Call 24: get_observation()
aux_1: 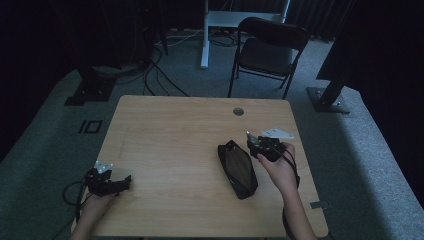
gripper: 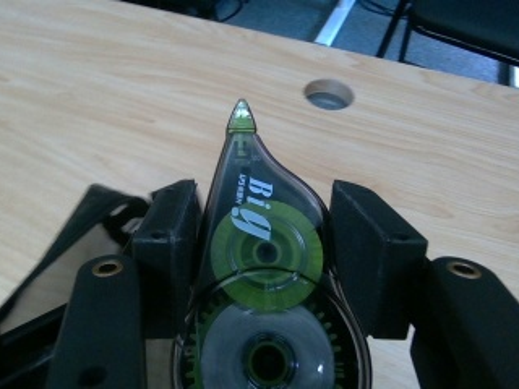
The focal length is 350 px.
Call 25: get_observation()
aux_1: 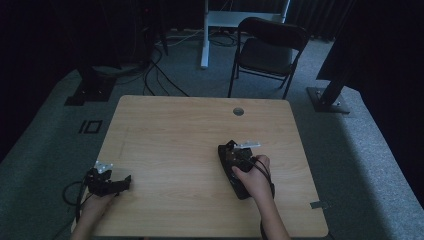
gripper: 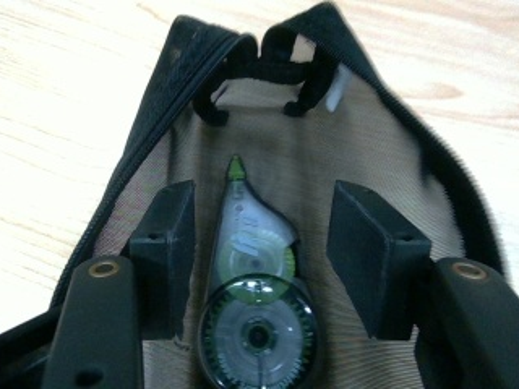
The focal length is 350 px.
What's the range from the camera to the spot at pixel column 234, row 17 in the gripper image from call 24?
Approximately 1.594 m.
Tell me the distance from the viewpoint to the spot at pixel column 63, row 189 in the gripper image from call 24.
0.271 m.
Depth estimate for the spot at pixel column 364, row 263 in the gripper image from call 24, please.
That's 0.080 m.
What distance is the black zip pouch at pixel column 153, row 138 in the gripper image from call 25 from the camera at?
Roughly 0.096 m.
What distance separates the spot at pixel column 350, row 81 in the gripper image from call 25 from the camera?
That's 0.194 m.
